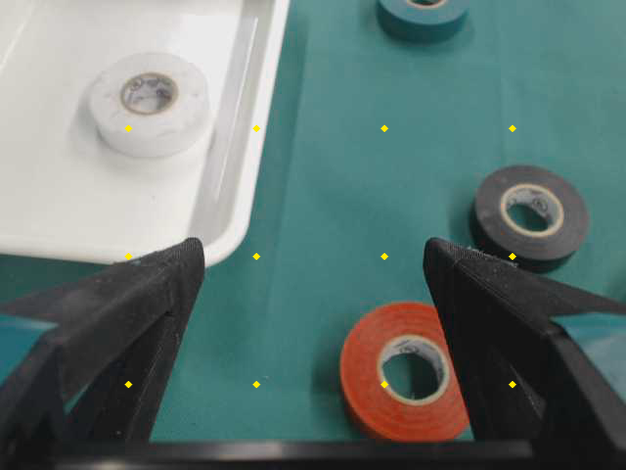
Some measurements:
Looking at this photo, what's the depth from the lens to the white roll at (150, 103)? It's roughly 41.9 cm from the lens.
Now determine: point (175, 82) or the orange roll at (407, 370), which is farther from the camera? Point (175, 82), it's more distant.
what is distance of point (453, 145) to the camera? Roughly 41.4 cm.
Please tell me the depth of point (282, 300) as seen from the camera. Somewhere near 35.2 cm.
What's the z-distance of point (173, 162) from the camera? That's 39.9 cm.
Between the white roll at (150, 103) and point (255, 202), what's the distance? Somewhere around 10.6 cm.
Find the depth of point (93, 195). Estimated at 38.5 cm.
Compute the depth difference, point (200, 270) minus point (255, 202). Estimated -22.1 cm.
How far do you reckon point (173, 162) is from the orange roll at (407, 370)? ~19.5 cm
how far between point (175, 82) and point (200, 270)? Best guess: 27.2 cm.
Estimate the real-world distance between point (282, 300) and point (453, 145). About 15.9 cm, straight-line.
